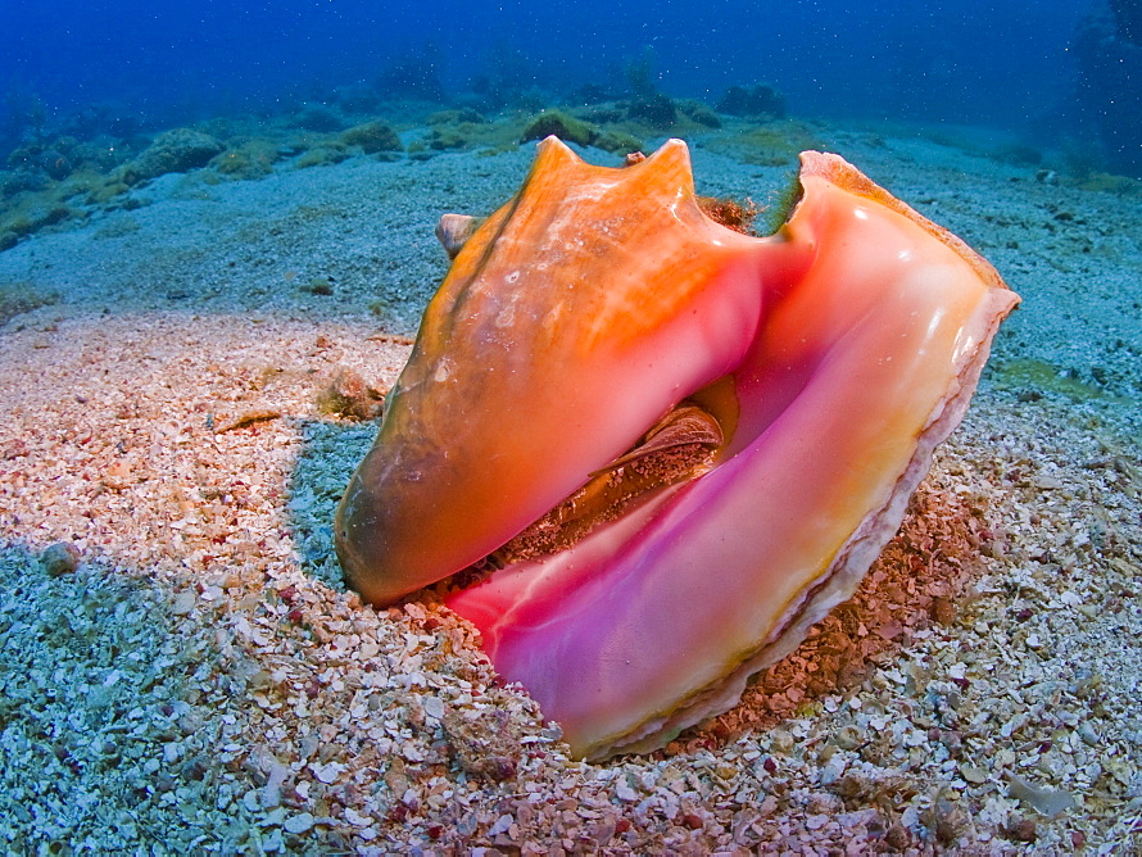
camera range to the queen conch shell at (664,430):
26 cm
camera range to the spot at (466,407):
23 cm
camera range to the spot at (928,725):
22 cm
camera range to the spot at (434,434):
23 cm
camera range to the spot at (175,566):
25 cm
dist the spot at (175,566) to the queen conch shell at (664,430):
15 cm
